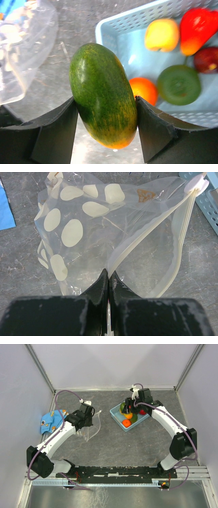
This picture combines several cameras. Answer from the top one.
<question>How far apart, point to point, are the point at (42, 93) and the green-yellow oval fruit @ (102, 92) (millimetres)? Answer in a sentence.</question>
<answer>In the real scene, the point at (42, 93) and the green-yellow oval fruit @ (102, 92) are separated by 399 millimetres, point to point.</answer>
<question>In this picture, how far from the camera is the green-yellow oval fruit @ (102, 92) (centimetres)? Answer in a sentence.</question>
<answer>Seen from the camera, the green-yellow oval fruit @ (102, 92) lies at a depth of 10.5 centimetres.</answer>
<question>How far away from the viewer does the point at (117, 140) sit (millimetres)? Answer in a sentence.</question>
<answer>Relative to the camera, the point at (117, 140) sits at a depth of 117 millimetres.</answer>
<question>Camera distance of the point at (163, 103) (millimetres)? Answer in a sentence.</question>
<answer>The point at (163, 103) sits 291 millimetres from the camera.</answer>
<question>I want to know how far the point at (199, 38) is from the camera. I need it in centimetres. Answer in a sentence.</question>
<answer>In camera coordinates, the point at (199, 38) has a depth of 22.0 centimetres.</answer>
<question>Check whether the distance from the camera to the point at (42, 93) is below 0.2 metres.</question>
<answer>no</answer>
